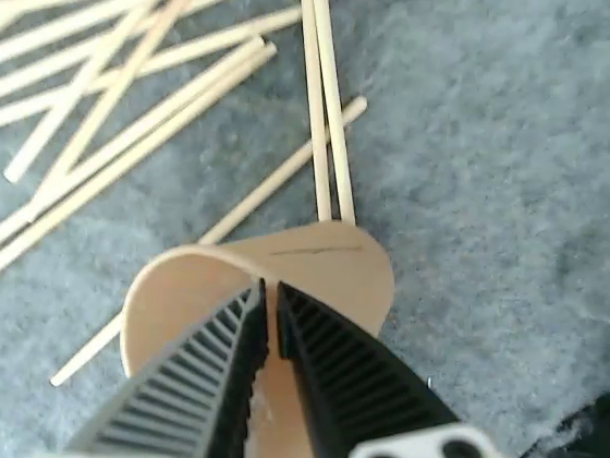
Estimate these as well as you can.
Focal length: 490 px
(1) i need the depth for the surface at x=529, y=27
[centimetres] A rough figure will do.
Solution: Looks like 18 cm.
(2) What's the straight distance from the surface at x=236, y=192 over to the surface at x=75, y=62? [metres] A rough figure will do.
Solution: roughly 0.08 m
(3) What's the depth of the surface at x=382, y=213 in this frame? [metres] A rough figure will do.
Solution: 0.21 m, roughly.
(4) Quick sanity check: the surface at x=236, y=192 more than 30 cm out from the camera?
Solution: No
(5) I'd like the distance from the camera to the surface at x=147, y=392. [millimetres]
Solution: I'd estimate 94 mm.
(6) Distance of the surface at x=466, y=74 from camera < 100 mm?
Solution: No
